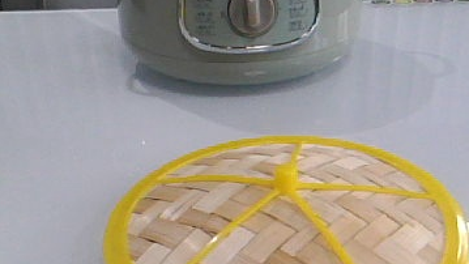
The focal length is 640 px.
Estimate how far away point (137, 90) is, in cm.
61.9
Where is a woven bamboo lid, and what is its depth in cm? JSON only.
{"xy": [268, 216], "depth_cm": 36.8}
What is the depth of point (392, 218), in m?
0.377
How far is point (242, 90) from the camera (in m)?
0.614
